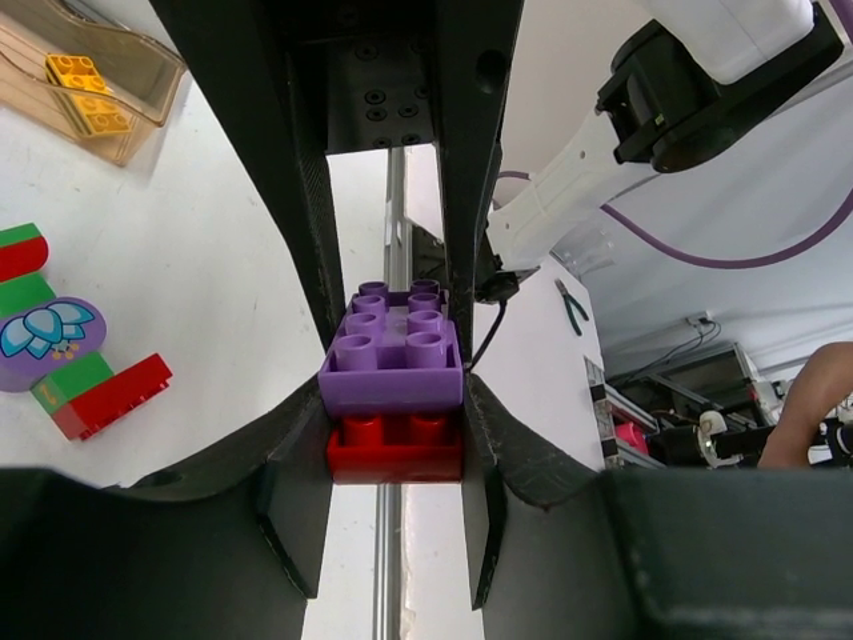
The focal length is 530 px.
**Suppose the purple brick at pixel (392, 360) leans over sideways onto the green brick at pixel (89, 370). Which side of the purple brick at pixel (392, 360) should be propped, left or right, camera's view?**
left

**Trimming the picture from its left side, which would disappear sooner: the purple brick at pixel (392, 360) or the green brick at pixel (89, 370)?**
the green brick

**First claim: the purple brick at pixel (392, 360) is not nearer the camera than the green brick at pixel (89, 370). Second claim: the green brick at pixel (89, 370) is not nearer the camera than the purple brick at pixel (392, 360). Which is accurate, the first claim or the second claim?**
the second claim

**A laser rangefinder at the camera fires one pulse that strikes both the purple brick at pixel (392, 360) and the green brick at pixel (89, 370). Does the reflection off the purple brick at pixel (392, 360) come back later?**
no

